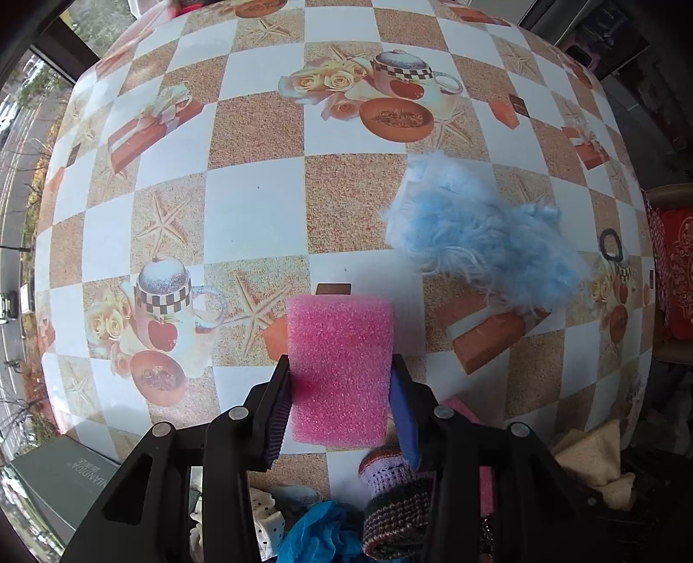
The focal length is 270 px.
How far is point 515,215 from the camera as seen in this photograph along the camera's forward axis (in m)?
0.118

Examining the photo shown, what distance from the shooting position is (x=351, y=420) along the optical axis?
106mm

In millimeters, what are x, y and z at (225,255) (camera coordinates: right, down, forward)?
(-69, -24, 148)

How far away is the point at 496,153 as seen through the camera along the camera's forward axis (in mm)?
153

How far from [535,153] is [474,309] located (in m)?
0.151

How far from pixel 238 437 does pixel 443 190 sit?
0.125m

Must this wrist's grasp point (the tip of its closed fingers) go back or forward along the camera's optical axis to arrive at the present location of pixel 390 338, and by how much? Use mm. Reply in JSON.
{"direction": "back", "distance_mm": 26}

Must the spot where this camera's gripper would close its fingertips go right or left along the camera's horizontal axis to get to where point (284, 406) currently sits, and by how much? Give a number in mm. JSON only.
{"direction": "left", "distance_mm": 21}

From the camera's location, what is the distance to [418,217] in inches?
4.29

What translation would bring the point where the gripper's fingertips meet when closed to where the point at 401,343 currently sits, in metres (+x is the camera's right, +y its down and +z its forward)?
(0.036, -0.007, 0.022)

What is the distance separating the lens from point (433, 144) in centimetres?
15.1

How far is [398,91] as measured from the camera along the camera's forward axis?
0.149 m

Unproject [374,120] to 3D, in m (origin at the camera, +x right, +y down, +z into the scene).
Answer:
(0.023, -0.117, 0.149)

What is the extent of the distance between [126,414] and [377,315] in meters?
0.209

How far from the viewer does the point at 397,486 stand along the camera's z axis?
11.6 centimetres

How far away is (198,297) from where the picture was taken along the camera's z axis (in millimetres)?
147

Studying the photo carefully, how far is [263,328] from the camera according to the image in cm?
14.9

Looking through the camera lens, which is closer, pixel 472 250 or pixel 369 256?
pixel 472 250

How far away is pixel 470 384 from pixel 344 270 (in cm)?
11.1

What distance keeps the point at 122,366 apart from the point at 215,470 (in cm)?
16.3

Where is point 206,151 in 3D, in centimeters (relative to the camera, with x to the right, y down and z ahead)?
(-9.0, -9.8, 14.5)

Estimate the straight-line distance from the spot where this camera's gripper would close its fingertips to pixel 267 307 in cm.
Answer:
5.3

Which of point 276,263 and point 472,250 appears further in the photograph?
point 276,263

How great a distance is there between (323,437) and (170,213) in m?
0.163
